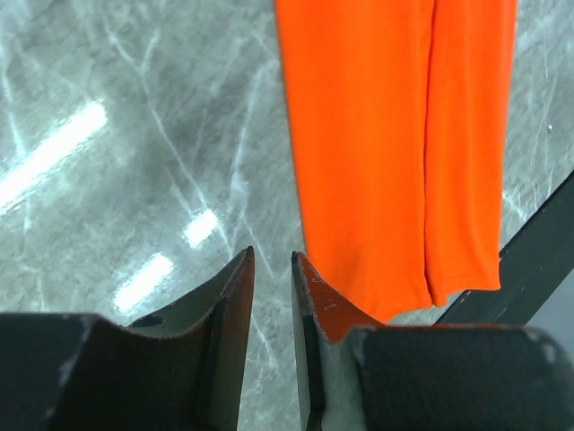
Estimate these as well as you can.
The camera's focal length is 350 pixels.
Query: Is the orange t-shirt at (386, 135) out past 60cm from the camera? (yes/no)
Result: No
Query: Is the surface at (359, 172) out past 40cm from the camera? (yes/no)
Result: No
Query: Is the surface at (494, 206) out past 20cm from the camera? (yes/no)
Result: Yes
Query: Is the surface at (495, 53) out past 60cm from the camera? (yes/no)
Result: No
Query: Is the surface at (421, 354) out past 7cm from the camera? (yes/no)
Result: No
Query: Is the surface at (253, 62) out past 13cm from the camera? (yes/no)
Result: Yes
